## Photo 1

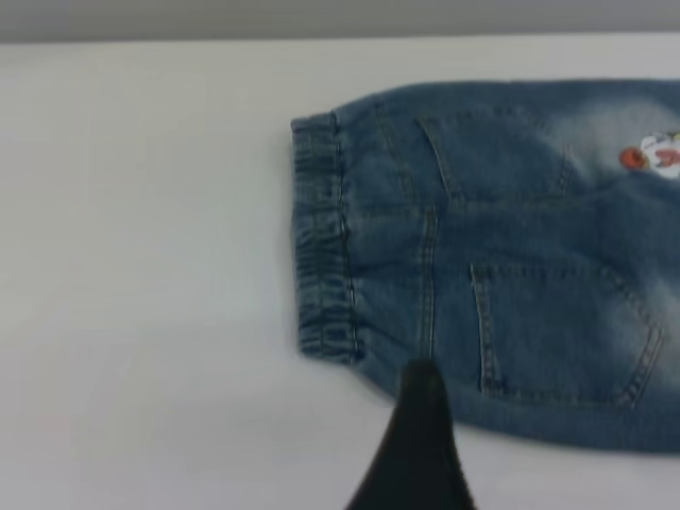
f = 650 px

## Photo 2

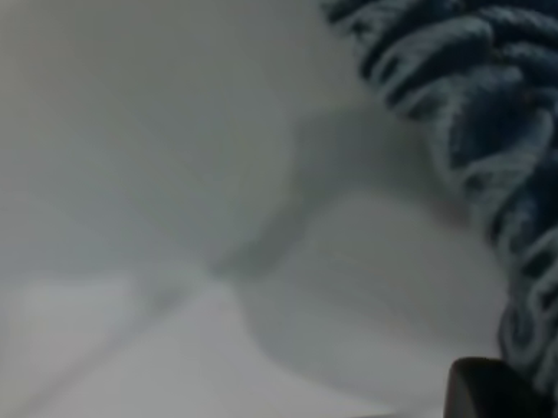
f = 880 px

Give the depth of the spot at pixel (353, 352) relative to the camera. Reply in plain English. The estimated depth of the spot at pixel (353, 352) from the camera is 276 mm.
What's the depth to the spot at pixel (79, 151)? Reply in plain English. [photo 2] Relative to the camera, the spot at pixel (79, 151) sits at a depth of 220 mm.
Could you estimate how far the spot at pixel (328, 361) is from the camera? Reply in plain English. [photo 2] The spot at pixel (328, 361) appears at a camera distance of 274 mm.
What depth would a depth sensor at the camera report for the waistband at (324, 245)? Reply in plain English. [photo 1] From where the picture was taken, the waistband at (324, 245) is about 525 mm away.
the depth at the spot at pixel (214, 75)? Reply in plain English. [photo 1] The spot at pixel (214, 75) appears at a camera distance of 669 mm.
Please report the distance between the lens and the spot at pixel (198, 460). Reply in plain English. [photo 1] The distance from the camera to the spot at pixel (198, 460) is 434 mm.
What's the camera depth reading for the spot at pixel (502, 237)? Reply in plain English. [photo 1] The camera's distance to the spot at pixel (502, 237) comes out to 536 mm.
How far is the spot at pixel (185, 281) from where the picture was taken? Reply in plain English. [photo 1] From where the picture was taken, the spot at pixel (185, 281) is about 516 mm away.
